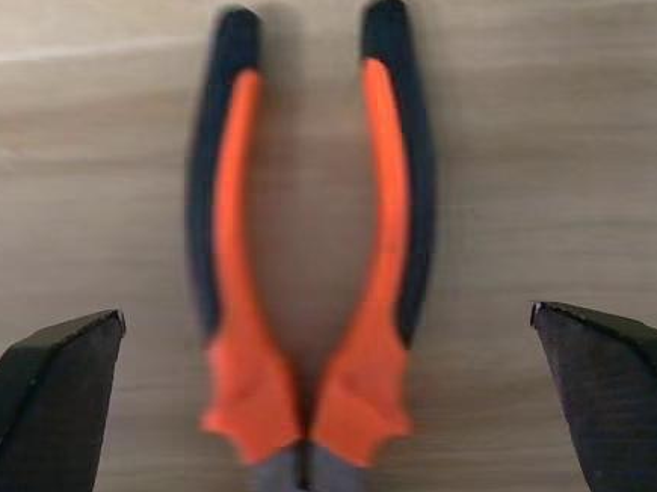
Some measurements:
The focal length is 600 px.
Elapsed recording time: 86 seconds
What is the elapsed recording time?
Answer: The elapsed recording time is 86 seconds.
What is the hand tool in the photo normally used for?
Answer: Pliers are normally used for gripping, bending or cutting materials such as wire.
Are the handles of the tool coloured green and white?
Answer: No, the handles of the tool are orange and black.
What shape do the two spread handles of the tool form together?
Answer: The two handles together form a shape resembling a V with curved sides.
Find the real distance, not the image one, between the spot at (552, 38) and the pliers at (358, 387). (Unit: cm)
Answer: 10.2cm
